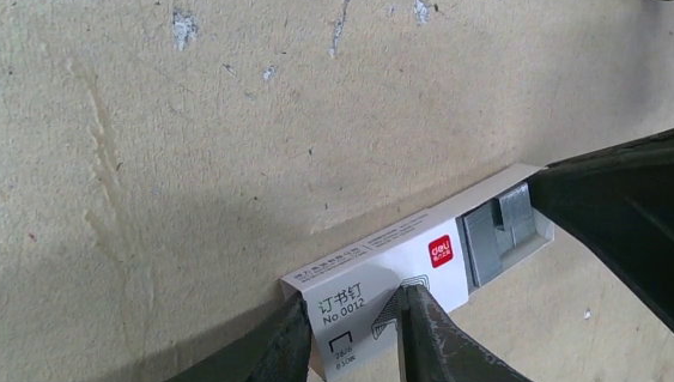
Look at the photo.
**Depth reading at the surface at 522,66? Use a full sentence.**
The camera is separated from the surface at 522,66 by 182 mm.

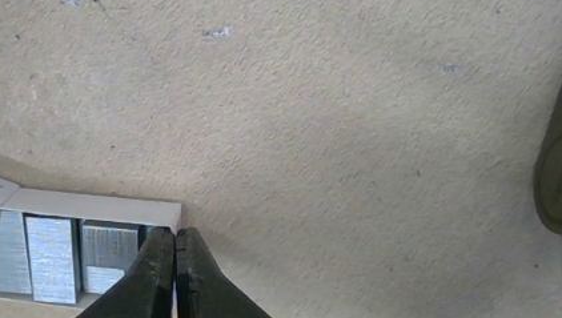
**Depth reading at the surface at 227,210? Use a full sentence.**
The camera is separated from the surface at 227,210 by 156 mm.

